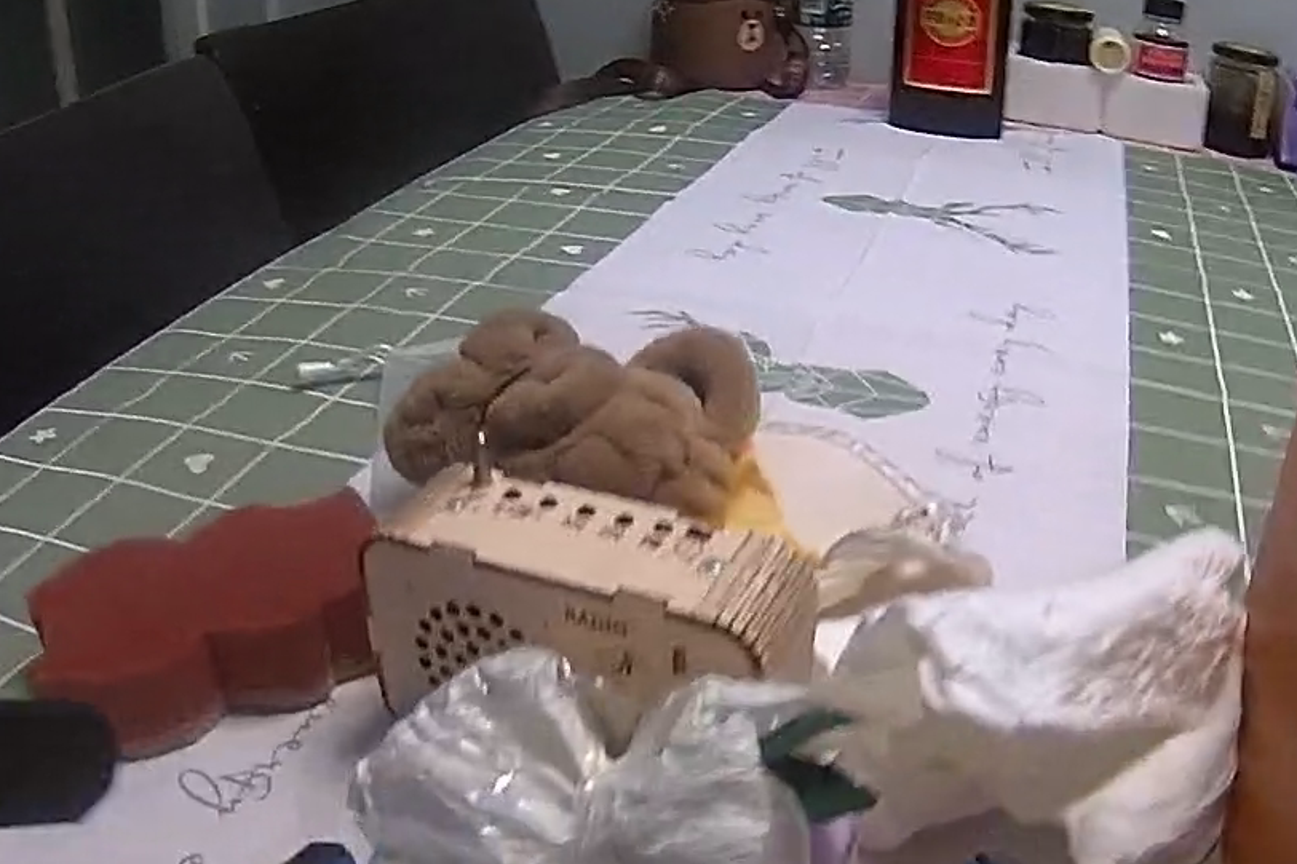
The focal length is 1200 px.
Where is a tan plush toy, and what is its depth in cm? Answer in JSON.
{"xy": [660, 425], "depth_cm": 35.9}
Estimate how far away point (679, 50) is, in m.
1.017
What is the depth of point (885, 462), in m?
0.450
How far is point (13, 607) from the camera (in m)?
0.392
